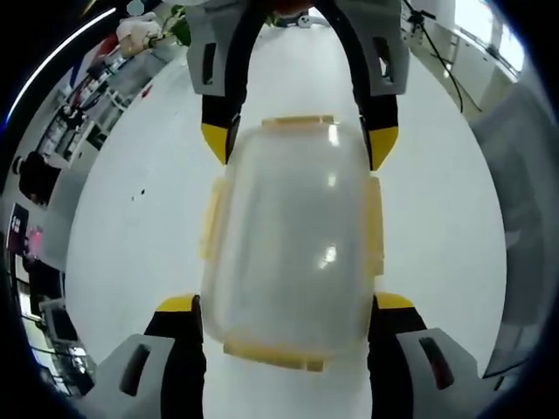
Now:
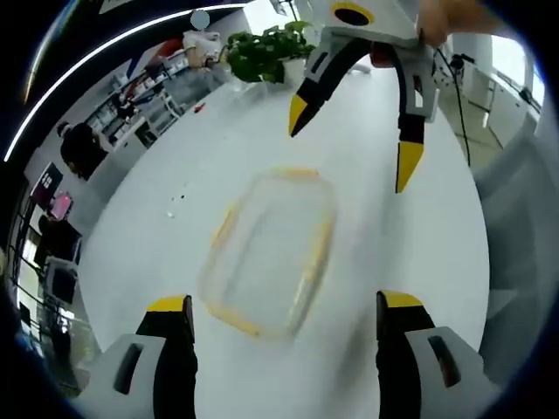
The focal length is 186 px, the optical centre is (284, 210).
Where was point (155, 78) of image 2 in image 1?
[98, 79]
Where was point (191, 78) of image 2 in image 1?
[133, 69]
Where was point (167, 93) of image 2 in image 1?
[112, 90]
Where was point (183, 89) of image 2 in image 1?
[127, 82]
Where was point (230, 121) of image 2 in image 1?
[183, 93]
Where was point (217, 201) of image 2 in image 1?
[187, 185]
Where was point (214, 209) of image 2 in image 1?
[185, 197]
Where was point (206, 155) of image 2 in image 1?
[162, 136]
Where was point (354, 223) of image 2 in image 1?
hidden
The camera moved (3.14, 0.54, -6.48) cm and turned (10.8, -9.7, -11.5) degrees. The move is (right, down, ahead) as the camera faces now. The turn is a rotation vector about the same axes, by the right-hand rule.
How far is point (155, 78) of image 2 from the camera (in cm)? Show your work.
Same point in image 1: (98, 79)
Lens distortion: too large to triangulate
Estimated depth ≈ 259.3 cm
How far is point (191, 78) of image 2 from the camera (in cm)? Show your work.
Same point in image 1: (133, 69)
Lens distortion: too large to triangulate
Estimated depth ≈ 235.4 cm
